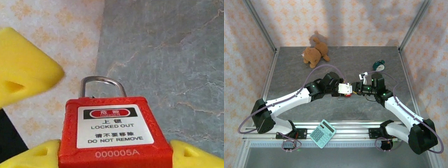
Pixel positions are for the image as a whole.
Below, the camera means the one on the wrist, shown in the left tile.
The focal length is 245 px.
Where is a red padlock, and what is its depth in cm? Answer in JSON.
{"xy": [115, 162], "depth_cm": 7.7}
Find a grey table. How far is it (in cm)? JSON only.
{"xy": [217, 9], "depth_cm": 30.6}
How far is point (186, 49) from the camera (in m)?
0.354
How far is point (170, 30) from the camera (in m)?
0.397
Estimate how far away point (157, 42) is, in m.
0.427
